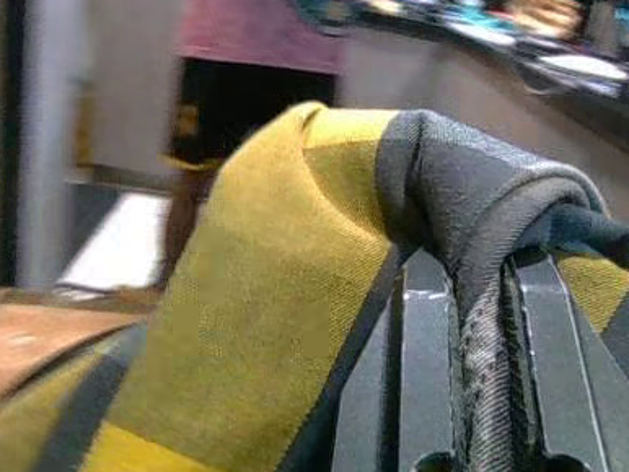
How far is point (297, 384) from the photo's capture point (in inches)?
3.92

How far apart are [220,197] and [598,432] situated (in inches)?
2.93

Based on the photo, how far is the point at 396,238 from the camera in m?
0.109

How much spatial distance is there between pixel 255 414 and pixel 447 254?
3.6 centimetres

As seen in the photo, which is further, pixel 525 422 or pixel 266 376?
pixel 266 376

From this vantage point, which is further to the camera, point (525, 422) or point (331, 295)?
point (331, 295)

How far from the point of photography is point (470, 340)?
86 millimetres

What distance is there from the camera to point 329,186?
11.5 centimetres

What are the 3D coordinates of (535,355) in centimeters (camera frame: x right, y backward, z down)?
(2.5, -7.6, 1.4)

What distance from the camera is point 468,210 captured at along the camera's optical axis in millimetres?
98

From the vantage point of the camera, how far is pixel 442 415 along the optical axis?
0.071 m

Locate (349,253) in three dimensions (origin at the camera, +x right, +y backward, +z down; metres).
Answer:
(0.006, -0.105, 0.003)

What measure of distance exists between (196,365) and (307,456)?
0.073 feet

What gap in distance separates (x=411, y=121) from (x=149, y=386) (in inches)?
2.37

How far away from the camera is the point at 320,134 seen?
0.119 m

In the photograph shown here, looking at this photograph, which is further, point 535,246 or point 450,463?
point 535,246

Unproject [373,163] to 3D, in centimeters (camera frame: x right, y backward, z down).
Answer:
(1.0, -11.3, -1.2)

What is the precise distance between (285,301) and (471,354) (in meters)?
0.032

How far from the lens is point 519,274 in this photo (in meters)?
0.091

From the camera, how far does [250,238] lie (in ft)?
0.366
